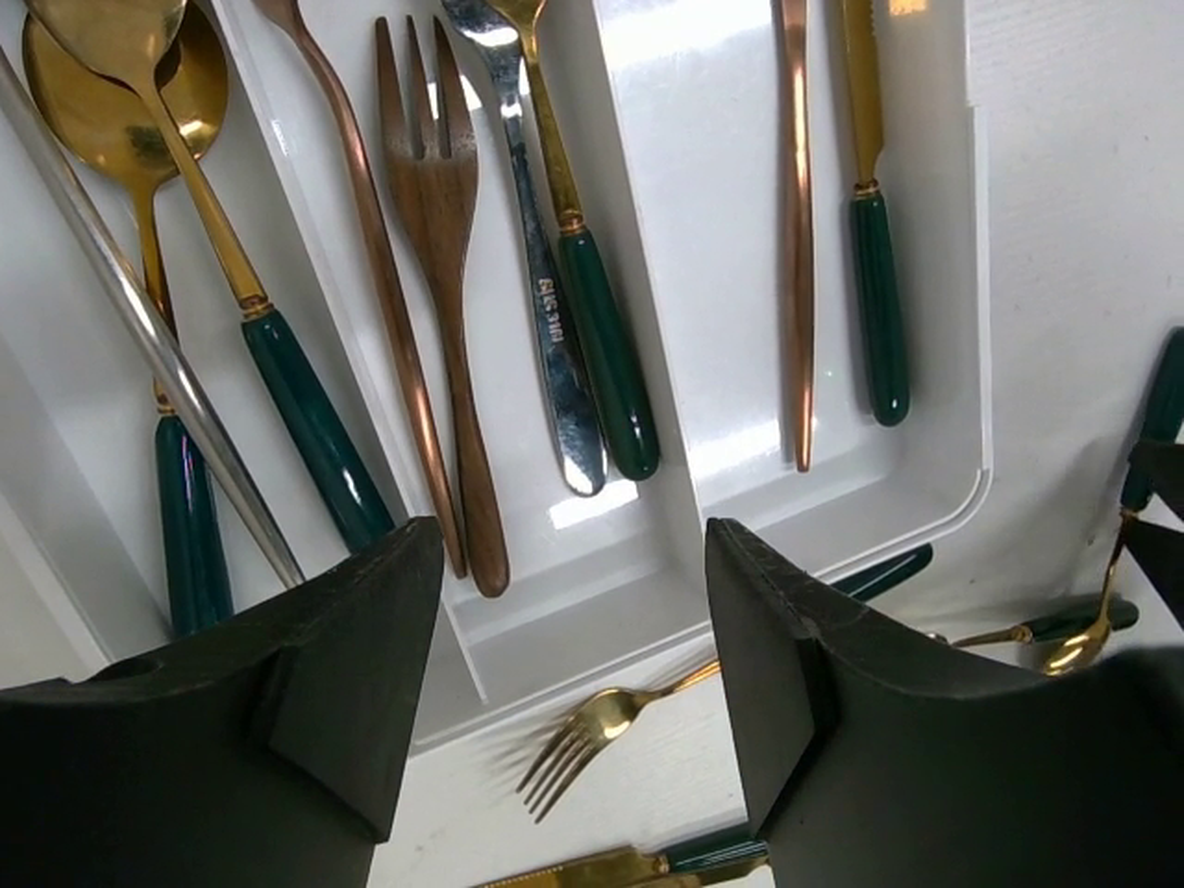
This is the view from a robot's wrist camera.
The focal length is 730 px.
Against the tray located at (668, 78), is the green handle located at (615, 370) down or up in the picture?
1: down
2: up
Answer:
1
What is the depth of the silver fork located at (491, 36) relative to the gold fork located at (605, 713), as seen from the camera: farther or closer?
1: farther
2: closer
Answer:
2
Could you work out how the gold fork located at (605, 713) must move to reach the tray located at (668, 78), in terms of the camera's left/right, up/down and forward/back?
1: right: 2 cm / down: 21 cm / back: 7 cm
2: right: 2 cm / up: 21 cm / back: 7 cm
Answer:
2
